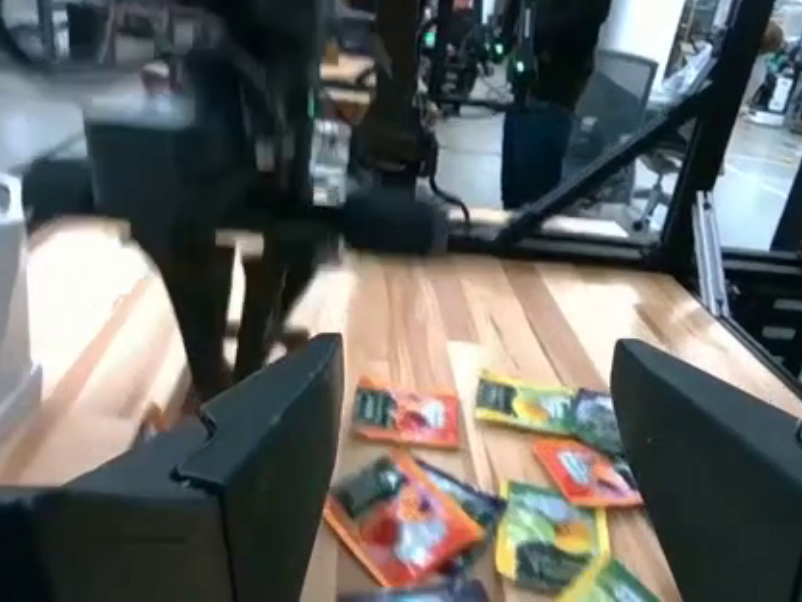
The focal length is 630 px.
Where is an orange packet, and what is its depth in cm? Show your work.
Position in the image: (591, 479)
Edge pixels: (533, 448), (634, 505)
Size in pixels = √((634 - 533)² + (505 - 448)²) = 116 px
Actual size ≈ 7.3 cm
Distance = focal length × actual size / size in pixels = 630 × 7.3 / 116 = 39.6 cm
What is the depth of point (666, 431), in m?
0.09
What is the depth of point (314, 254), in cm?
26.5
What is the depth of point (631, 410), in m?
0.10
